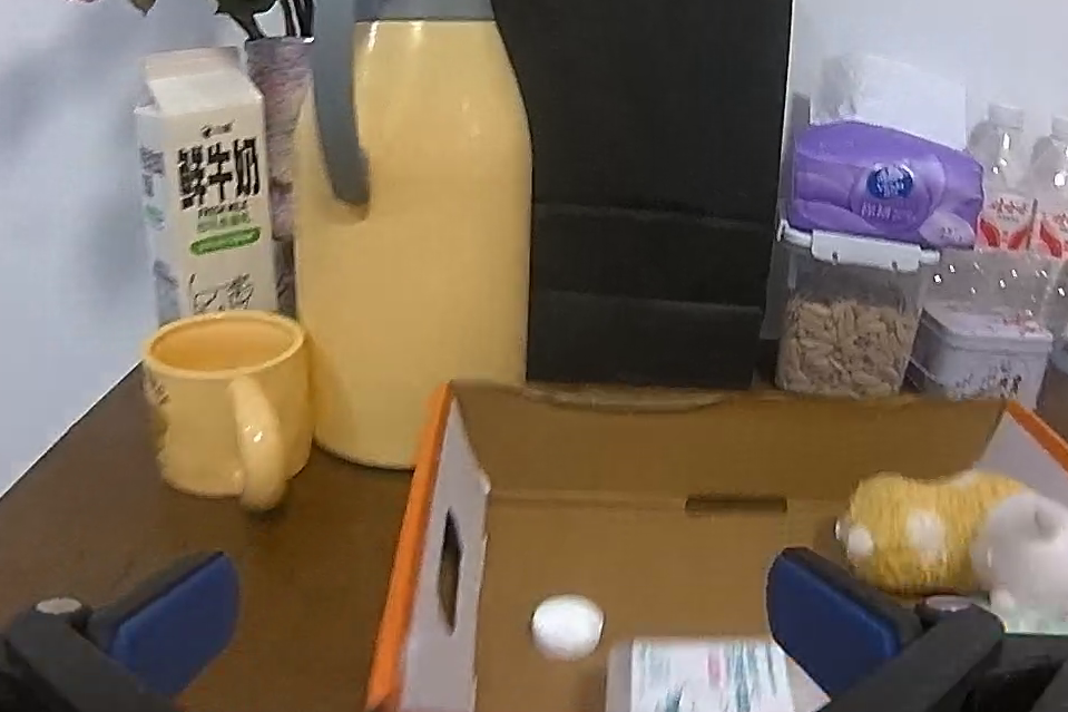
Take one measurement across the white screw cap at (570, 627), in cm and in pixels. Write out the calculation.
Actual span ≈ 3.1 cm
Edge pixels: (531, 627), (603, 627)
Apparent span = 603 − 531 = 72 px
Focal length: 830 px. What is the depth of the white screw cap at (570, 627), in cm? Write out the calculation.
Depth = focal length × actual span ÷ apparent span = 830 × 3.1 ÷ 72 = 35.7 cm
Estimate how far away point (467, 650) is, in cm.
32.4
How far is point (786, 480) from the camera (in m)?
0.440
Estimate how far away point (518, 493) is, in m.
0.444
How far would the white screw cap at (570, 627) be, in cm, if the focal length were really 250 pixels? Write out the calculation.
Depth = focal length × actual span ÷ apparent span = 250 × 3.1 ÷ 72 = 10.8 cm
